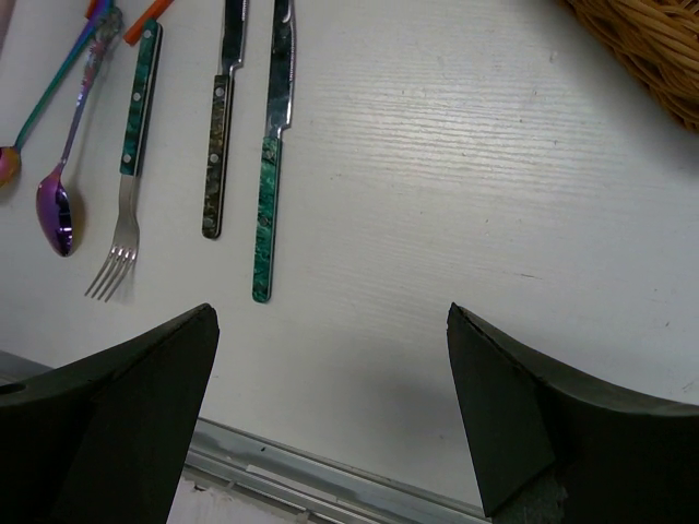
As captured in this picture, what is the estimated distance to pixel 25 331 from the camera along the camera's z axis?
0.38 meters

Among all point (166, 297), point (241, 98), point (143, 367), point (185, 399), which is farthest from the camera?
point (166, 297)

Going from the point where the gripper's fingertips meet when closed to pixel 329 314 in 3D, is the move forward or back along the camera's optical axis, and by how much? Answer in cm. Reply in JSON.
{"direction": "forward", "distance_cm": 14.8}

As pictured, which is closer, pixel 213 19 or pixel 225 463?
pixel 213 19

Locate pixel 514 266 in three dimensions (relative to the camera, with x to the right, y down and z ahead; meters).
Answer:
(0.101, -0.001, 0.262)

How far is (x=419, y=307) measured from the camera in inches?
11.02

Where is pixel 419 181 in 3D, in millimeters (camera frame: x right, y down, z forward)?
(45, -56, 274)

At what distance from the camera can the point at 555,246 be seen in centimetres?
25.5

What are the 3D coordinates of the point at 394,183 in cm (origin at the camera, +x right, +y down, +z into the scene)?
(2.9, -5.5, 27.8)

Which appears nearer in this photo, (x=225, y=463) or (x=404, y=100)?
(x=404, y=100)

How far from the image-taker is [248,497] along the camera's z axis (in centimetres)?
32.5

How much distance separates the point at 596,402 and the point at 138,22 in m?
0.38

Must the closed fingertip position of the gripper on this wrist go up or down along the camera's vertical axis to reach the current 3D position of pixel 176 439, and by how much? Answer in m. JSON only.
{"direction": "down", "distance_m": 0.030}

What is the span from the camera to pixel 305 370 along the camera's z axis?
12.05 inches

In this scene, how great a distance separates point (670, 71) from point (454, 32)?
0.387 feet

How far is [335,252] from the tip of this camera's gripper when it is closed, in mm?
146

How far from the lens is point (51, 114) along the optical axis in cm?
35.1

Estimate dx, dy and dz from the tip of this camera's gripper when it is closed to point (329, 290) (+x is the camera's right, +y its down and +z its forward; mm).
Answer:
(-8, -1, 147)

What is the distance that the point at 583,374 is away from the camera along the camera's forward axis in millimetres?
87

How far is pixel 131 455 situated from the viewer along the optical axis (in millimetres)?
91

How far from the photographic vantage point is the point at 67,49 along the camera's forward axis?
34.1 centimetres

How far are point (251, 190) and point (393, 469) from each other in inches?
8.65

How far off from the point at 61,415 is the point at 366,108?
0.25 metres

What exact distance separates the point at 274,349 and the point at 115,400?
0.752 ft

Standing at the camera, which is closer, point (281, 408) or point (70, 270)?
point (281, 408)

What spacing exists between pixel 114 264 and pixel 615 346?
14.32 inches

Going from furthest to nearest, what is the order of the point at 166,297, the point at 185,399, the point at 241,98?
the point at 166,297
the point at 241,98
the point at 185,399
